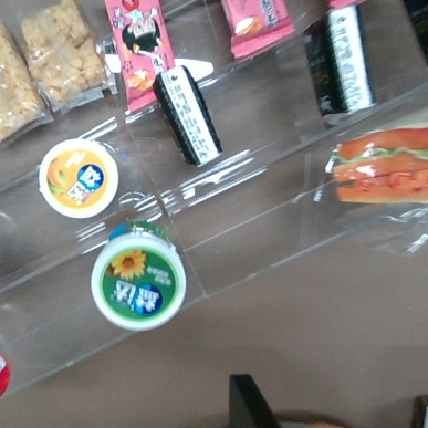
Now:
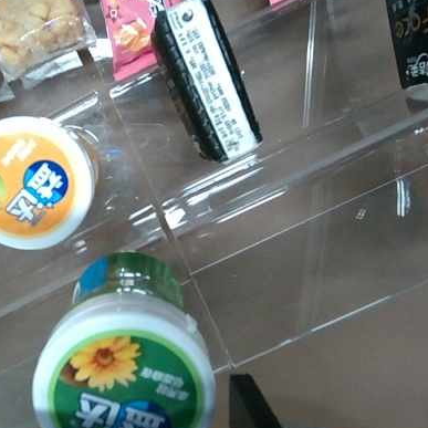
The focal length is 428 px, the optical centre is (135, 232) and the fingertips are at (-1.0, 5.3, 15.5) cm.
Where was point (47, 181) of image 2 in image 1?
[91, 177]
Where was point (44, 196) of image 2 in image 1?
[89, 185]
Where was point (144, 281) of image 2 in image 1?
[148, 230]
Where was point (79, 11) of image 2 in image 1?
[103, 63]
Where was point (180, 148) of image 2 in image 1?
[173, 156]
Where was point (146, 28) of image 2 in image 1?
[149, 75]
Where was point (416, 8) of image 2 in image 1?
[320, 68]
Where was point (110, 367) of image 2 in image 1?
[131, 266]
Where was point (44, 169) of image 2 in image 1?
[90, 169]
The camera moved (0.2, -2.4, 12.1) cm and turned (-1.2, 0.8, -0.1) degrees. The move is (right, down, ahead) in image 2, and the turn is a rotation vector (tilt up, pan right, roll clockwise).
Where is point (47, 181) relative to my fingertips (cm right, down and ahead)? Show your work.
In image 1: (91, 177)
Lens distortion: small
With the camera's turn undone = (91, 177) rotated by (1.2, -0.8, 0.1) degrees = (85, 168)
Disparity in x = 85 - 47 = 38 px
Pixels from centre = 85 - 135 = -50 px
Depth = (focal length * move right - pixels from centre * move ahead) / disparity = (428 * 0.2 - (-50) * 12.1) / 38 = (85.6 - (-605)) / 38 = 690.6 / 38 = 18.2 cm
Right of the camera = (x - centre x) * depth / focal length = (47 - 135) * 18.2 / 428 = -3.7 cm
Down from the camera = (y - centre y) * depth / focal length = (181 - 232) * 18.2 / 428 = -2.2 cm
Offset = (right, down, depth) - fingertips = (-3.7, -2.2, 18.2) - (-1.0, 5.3, 15.5) = (-2.7, -7.5, 2.7) cm
If I closed now, would that point be between the fingertips? no
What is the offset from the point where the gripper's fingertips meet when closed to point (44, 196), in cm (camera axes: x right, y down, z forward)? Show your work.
In image 1: (89, 185)
Lens distortion: small
With the camera's turn undone = (89, 185) rotated by (1.2, -0.8, 0.1) degrees = (83, 176)
Disparity in x = 83 - 44 = 39 px
Pixels from centre = 83 - 135 = -52 px
Depth = (focal length * move right - pixels from centre * move ahead) / disparity = (428 * 0.2 - (-52) * 12.1) / 39 = (85.6 - (-629.2)) / 39 = 714.8 / 39 = 18.3 cm
Right of the camera = (x - centre x) * depth / focal length = (44 - 135) * 18.3 / 428 = -3.9 cm
Down from the camera = (y - centre y) * depth / focal length = (196 - 232) * 18.3 / 428 = -1.5 cm
Offset = (right, down, depth) - fingertips = (-3.9, -1.5, 18.3) - (-1.0, 5.3, 15.5) = (-2.9, -6.8, 2.8) cm
If I closed now, would that point be between the fingertips? no
